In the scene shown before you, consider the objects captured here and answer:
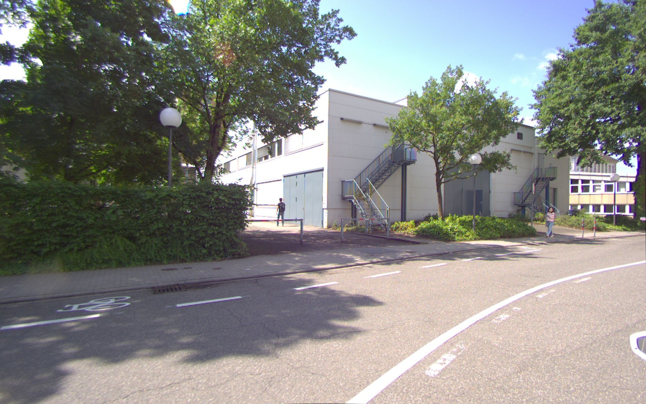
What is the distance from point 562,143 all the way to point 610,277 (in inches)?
883

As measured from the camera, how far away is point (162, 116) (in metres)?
8.89

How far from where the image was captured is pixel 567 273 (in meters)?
7.45

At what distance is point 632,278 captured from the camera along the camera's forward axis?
6933 millimetres

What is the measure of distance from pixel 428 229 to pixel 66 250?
42.6ft

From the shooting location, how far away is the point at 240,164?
113 ft

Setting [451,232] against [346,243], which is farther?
[451,232]

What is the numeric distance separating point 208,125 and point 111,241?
6.07m

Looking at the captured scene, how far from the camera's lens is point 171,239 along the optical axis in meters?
8.49

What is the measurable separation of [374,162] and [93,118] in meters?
14.9

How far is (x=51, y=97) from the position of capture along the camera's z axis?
8.35m

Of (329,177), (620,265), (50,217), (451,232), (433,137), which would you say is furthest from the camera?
(329,177)

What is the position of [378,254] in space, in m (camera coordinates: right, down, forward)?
(1.56, 1.42, 9.80)

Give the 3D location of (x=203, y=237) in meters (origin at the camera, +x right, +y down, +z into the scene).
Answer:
(-3.25, 0.85, 8.81)

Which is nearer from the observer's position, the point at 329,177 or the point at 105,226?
the point at 105,226

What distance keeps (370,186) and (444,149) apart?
20.7 feet

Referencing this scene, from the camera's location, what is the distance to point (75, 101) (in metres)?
9.12

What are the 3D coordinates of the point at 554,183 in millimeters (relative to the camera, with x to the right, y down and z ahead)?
(22827, -1989, 32970)

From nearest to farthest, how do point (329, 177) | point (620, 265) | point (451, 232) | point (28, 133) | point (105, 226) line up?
point (105, 226) → point (620, 265) → point (28, 133) → point (451, 232) → point (329, 177)

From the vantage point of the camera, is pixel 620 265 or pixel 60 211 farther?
pixel 620 265

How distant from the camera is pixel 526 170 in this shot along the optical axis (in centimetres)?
3064

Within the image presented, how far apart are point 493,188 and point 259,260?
25354mm

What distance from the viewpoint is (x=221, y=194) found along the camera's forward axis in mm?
8991
